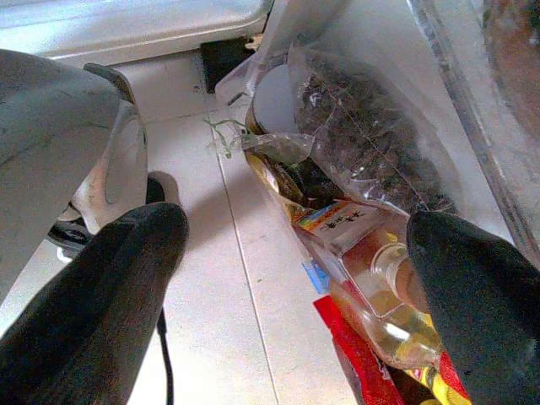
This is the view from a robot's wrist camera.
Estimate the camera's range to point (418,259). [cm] ~9.8 cm.
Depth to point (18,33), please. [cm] ~39.6 cm.
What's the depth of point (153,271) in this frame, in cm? ~7.8 cm.
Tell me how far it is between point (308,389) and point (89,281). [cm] ~60.5 cm.
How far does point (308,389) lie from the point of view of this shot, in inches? ~22.6 in.
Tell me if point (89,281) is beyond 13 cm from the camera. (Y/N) N.
